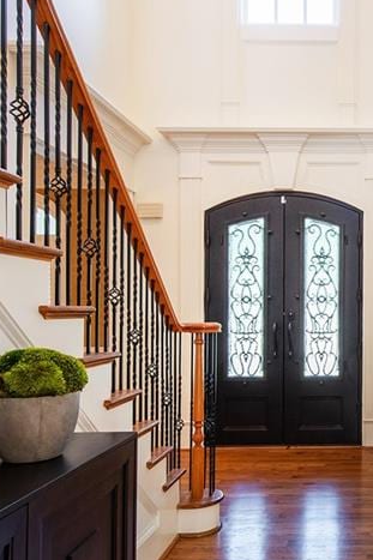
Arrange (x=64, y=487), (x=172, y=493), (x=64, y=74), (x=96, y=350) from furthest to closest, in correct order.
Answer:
1. (x=172, y=493)
2. (x=96, y=350)
3. (x=64, y=74)
4. (x=64, y=487)

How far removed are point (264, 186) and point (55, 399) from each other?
4404 mm

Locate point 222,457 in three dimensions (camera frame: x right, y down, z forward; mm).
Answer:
(318, 1574, 4984)

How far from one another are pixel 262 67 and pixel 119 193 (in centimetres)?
359

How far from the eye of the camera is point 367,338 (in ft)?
17.9

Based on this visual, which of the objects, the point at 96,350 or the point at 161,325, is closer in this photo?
the point at 96,350

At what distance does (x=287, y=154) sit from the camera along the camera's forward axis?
551cm

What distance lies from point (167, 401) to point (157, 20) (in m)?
3.97

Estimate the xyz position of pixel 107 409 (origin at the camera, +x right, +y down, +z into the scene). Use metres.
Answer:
(-0.33, 0.54, 2.35)

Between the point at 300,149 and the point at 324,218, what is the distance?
0.69 metres

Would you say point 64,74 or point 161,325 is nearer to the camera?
point 64,74

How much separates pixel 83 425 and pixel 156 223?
11.7 ft

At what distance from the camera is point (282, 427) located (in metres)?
5.39

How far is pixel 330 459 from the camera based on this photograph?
4917 millimetres

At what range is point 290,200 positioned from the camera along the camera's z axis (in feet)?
18.1

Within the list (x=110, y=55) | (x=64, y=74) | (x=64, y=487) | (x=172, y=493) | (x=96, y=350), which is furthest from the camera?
(x=110, y=55)

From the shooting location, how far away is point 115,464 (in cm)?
160

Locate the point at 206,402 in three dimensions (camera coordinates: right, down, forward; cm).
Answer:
(13, 79, 367)

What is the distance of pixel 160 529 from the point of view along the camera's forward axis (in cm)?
294

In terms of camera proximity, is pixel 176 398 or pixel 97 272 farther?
pixel 176 398

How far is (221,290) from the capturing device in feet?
18.0

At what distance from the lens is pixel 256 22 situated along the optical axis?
571 centimetres

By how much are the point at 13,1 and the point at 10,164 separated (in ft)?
3.27
